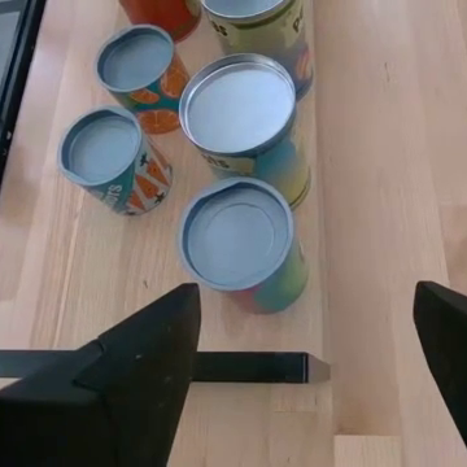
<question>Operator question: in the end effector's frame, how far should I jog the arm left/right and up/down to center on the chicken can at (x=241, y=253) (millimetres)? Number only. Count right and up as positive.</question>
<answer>-29, -34</answer>
